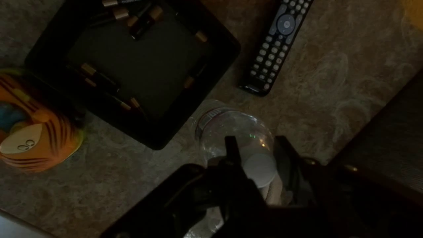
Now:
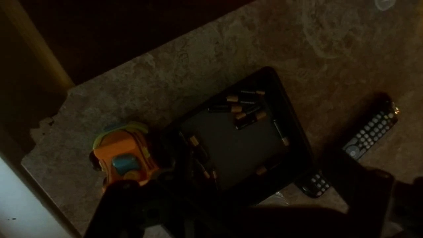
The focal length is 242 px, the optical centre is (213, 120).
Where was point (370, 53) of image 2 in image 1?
out of view
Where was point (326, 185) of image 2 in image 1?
[271, 73]
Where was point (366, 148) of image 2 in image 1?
[302, 14]
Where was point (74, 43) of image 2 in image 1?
out of view
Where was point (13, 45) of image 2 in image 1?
out of view
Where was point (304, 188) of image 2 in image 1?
[250, 87]
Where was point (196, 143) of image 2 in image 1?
[92, 71]
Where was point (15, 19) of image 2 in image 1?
out of view
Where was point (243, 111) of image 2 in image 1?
[131, 14]
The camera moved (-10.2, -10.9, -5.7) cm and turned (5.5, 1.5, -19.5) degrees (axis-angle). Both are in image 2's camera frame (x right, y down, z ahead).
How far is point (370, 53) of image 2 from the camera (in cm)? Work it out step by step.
Same point in image 1: out of view, so can't triangulate
Depth by eye ≈ 37.5 cm
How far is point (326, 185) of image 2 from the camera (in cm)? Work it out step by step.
Same point in image 1: (271, 73)
Lens distortion: small
Without the rotation = (271, 73) rotated by (-5.5, -1.5, 19.5) degrees = (272, 117)
Disparity in y = 117 − 185 = -68 px
Pixels from centre = 117 − 120 = -3 px
Depth = (focal length × move down − pixels from centre × move ahead) / disparity = (242 × (-10.9) − (-3) × (-5.7)) / (-68) = (-2637.8 − 17.1) / (-68) = -2654.9 / (-68) = 39.0 cm
